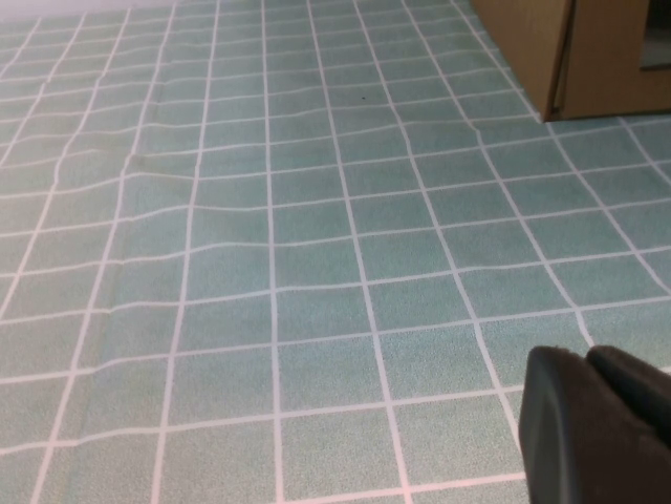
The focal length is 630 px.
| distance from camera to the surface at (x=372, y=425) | 25 centimeters. |
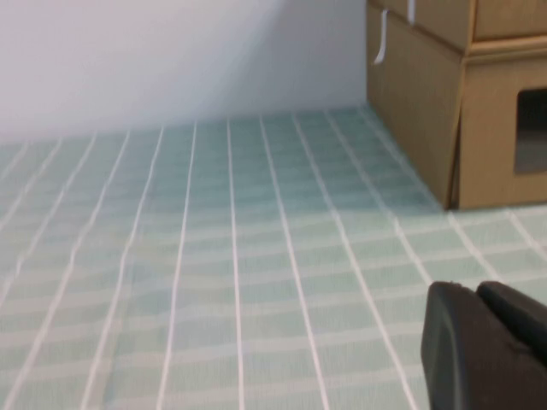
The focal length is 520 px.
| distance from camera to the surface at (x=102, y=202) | 51 centimeters. |
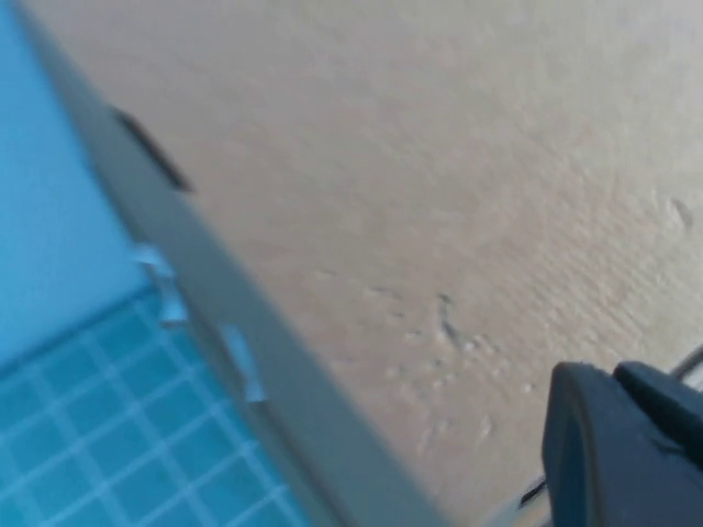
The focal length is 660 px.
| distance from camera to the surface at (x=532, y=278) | 21 centimeters. |
